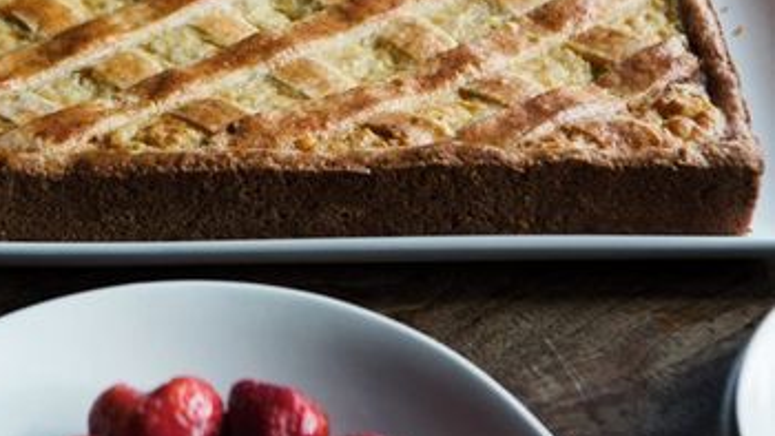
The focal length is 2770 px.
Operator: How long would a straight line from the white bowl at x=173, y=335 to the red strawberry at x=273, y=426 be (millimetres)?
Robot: Around 72 millimeters.
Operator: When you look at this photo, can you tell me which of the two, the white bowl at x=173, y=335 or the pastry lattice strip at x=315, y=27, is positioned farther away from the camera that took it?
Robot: The pastry lattice strip.
